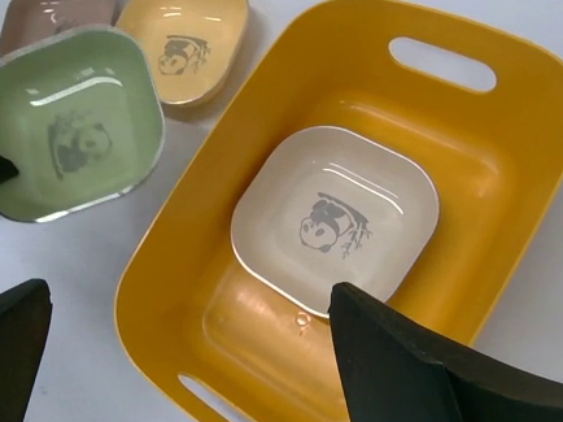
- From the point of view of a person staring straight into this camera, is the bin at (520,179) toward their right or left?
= left
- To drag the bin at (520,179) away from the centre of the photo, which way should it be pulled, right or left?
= right
